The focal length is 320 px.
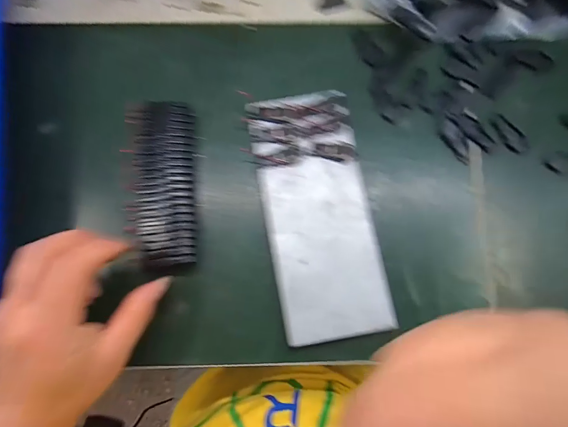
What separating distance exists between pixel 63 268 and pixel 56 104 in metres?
0.175

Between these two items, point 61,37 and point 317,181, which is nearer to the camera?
point 317,181

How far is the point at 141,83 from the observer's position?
0.950 ft

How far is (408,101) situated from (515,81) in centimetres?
10.0

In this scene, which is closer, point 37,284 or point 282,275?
point 37,284

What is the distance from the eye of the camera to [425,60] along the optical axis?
0.290 meters

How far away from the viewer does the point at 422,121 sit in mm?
278

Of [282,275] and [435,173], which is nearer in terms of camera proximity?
[282,275]

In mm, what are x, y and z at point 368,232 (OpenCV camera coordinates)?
(68, 16, 250)

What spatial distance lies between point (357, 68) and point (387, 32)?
1.65 inches

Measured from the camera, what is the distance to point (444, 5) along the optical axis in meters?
0.300

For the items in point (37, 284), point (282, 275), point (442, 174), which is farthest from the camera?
point (442, 174)

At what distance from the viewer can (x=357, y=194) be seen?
257 millimetres

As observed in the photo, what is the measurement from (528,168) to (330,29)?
0.698ft

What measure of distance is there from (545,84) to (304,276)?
0.277 meters

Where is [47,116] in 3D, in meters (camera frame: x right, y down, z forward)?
(-0.201, -0.081, 0.287)

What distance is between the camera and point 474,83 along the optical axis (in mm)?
288

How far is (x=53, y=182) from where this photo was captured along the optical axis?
10.84 inches

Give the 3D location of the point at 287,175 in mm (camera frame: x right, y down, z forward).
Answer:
(3, -30, 261)

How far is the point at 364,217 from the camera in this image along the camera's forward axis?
253 millimetres

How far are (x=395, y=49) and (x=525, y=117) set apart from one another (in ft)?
0.420

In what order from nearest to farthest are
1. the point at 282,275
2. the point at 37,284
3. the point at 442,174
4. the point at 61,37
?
the point at 37,284, the point at 282,275, the point at 442,174, the point at 61,37

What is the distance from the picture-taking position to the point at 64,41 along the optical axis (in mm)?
299
